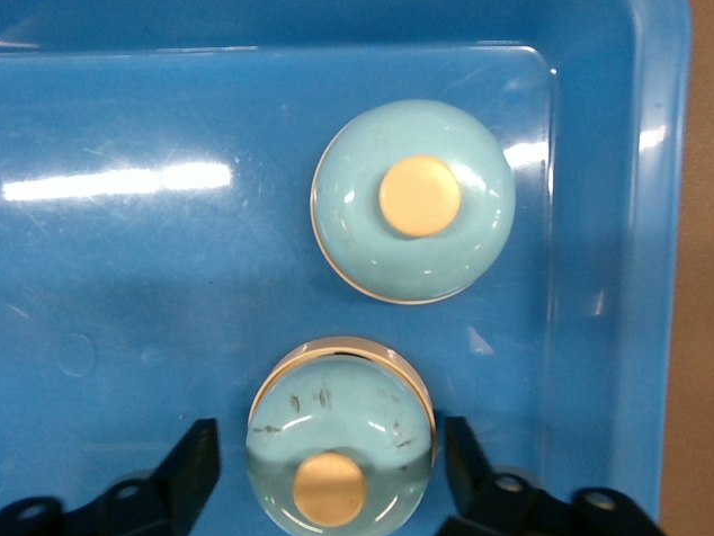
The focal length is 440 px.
Give me the range from the camera to the bell located at (340, 432). Roughly is fine. Answer in a sentence.
The bell located at (340, 432) sits about 12 cm away.

Tell me the distance between the camera and point (569, 83). Roughly is fine. Tell me briefly.
14 cm from the camera.

Do you think point (385, 191) or point (189, 73) is closer to the camera? Answer in a sentence.
Pretty sure it's point (385, 191).

Estimate depth: point (107, 410). Roughly is fine. Tell me briefly.
Somewhere near 16 cm.

